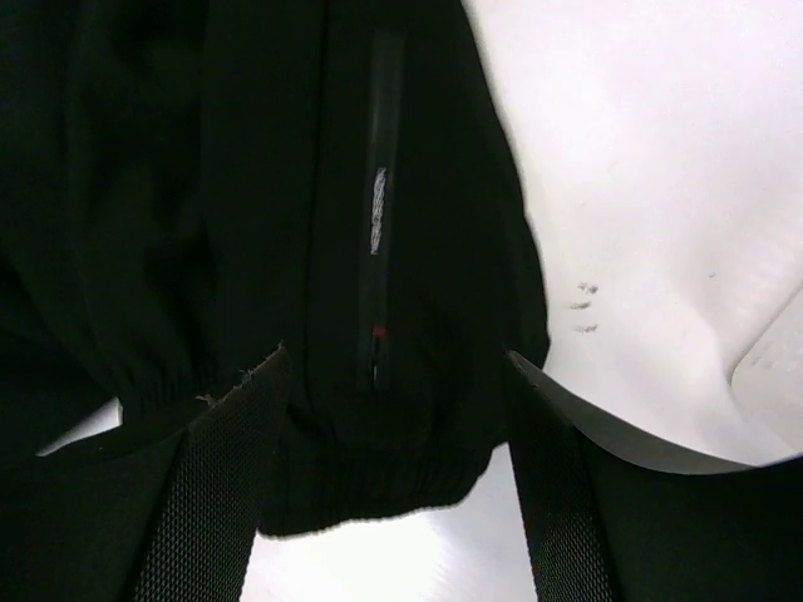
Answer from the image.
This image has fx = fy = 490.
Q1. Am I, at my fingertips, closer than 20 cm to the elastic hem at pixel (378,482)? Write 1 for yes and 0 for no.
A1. 1

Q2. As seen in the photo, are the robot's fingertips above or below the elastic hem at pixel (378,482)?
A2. above

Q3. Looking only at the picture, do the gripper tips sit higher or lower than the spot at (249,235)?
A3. lower

